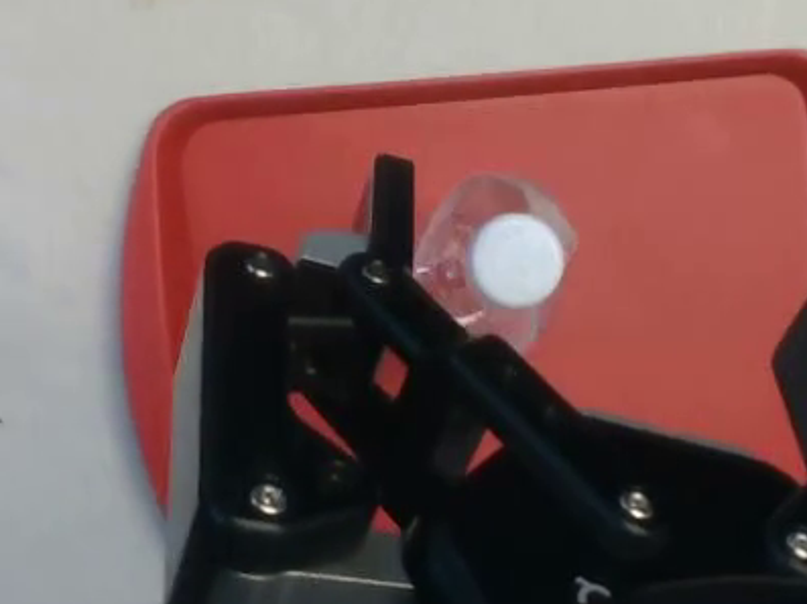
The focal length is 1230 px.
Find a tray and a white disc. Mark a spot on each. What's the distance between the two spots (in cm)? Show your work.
Tray: pixel (716, 184), depth ≈ 64.2 cm
White disc: pixel (519, 261), depth ≈ 41.6 cm
Gap across the image ≈ 13.4 cm
Depth gap = 64.2 - 41.6 = 22.6 cm
Total distance = sqrt(gap across the image^2 + depth gap^2) = sqrt(13.4^2 + 22.6^2) = 26.3 cm
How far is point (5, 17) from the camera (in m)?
0.604
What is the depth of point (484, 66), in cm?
62.6
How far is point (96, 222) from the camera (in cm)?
61.7
